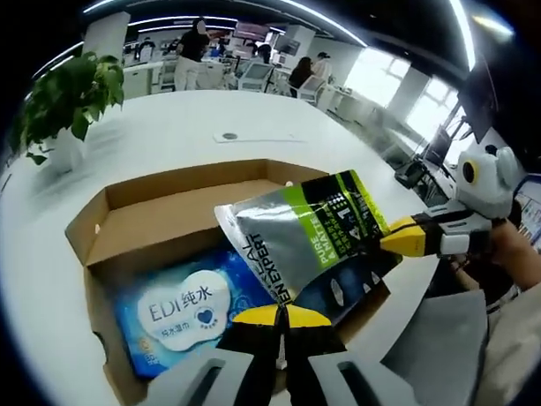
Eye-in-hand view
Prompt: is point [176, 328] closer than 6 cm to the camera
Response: No.

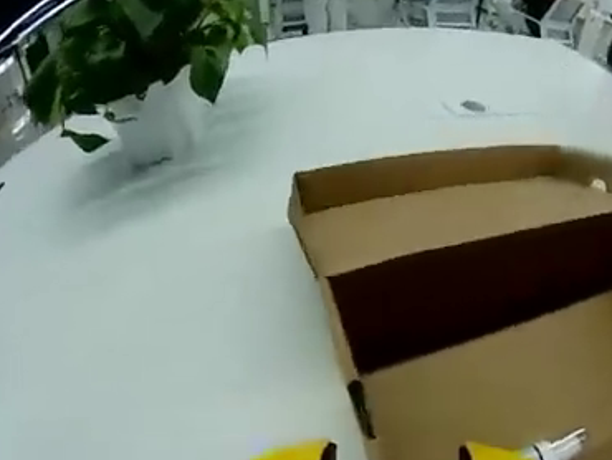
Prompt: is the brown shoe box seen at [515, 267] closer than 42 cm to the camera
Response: Yes.

